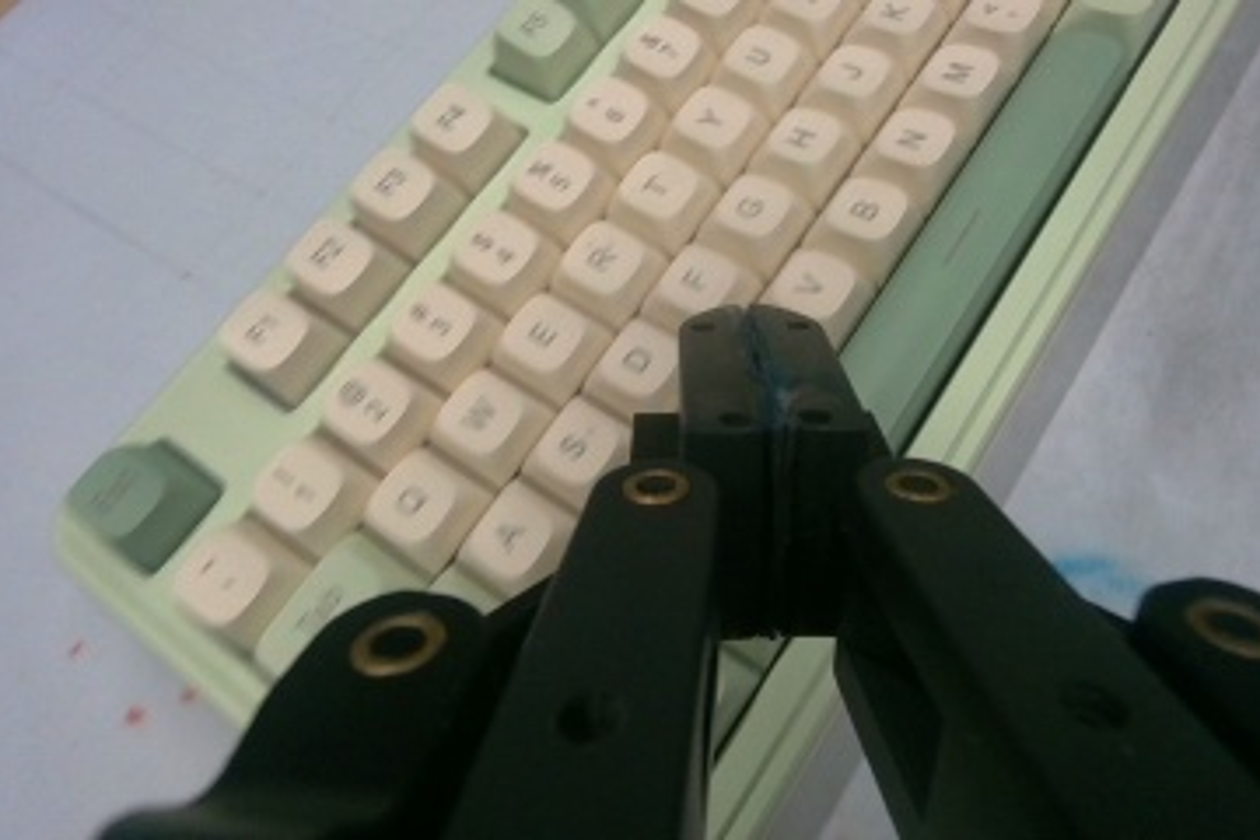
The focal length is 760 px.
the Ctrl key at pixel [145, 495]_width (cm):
2
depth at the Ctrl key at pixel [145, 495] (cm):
13
